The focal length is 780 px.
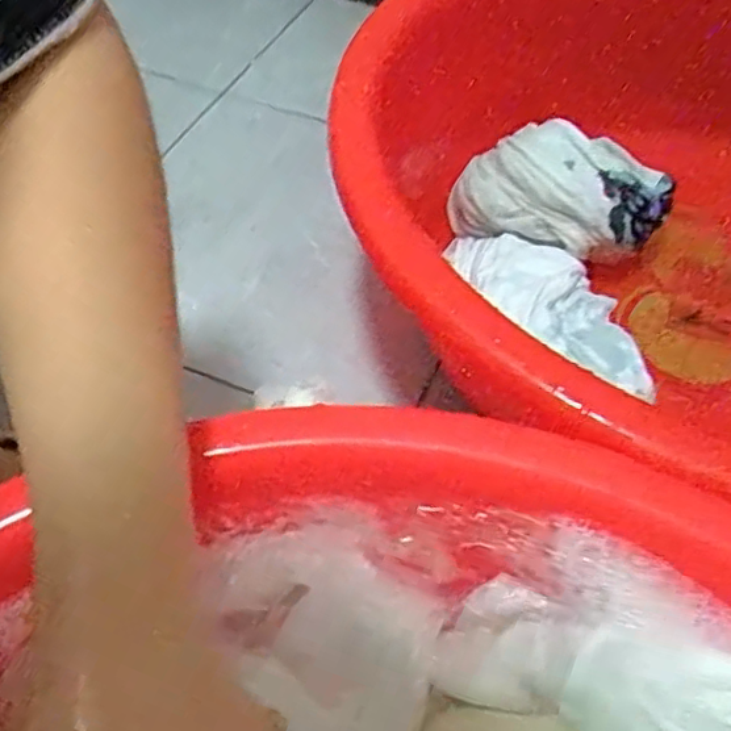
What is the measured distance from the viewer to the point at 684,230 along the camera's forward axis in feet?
1.794

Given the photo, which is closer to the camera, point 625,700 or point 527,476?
point 625,700

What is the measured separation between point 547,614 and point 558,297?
0.227 metres

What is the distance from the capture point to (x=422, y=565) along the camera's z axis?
1.007 feet

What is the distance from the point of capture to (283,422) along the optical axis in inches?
12.46

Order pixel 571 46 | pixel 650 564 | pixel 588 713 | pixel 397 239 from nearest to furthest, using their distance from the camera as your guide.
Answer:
pixel 588 713
pixel 650 564
pixel 397 239
pixel 571 46

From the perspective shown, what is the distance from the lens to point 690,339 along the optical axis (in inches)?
21.16

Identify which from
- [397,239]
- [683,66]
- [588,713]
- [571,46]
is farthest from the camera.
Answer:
[683,66]

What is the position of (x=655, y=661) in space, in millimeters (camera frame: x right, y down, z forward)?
(104, 106, 278)

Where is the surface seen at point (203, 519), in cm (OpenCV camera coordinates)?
(-6.5, 6.2, 31.1)

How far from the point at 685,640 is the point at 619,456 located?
71 millimetres

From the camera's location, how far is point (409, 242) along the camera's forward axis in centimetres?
38.5

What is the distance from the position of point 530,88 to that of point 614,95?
56 mm

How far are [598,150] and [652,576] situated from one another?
0.321 meters

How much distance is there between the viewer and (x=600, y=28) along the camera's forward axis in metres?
0.428

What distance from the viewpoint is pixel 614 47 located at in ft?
1.501

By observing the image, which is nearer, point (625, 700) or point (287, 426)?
point (625, 700)

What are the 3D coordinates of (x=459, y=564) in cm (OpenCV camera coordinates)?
(3.7, 7.9, 30.8)

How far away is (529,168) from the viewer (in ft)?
1.720

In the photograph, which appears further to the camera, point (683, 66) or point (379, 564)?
point (683, 66)

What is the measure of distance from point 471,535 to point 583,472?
2.00 inches

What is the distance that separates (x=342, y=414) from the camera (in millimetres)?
320
